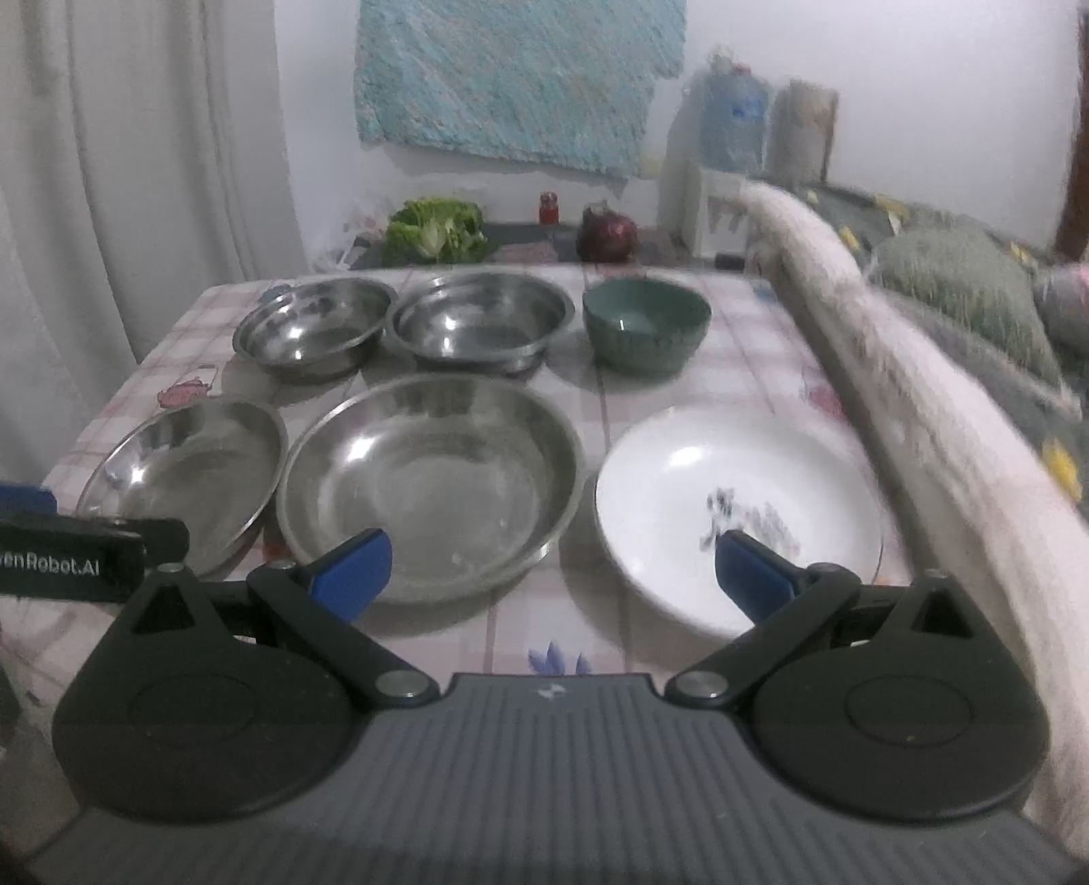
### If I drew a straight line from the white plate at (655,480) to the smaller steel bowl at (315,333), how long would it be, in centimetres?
37.7 centimetres.

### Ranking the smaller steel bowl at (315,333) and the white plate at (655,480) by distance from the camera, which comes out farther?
The smaller steel bowl.

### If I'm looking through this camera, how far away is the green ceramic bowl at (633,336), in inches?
15.9 inches.

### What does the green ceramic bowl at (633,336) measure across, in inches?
4.0 inches.

